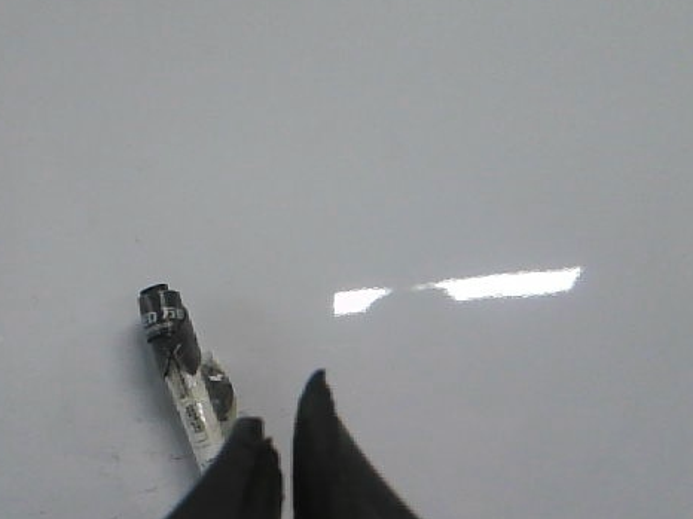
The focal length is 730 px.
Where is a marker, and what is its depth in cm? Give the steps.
Location: (183, 374)
Edge pixels: (164, 383), (217, 361)
Span in pixels = √((217 − 164)² + (383 − 361)²) = 57 px
True span ≈ 2.9 cm
Distance from the camera = focal length × true span / span in pixels = 730 × 2.9 / 57 = 37.1 cm
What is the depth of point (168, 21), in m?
0.36
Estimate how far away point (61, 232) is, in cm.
35.3
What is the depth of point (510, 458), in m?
0.35
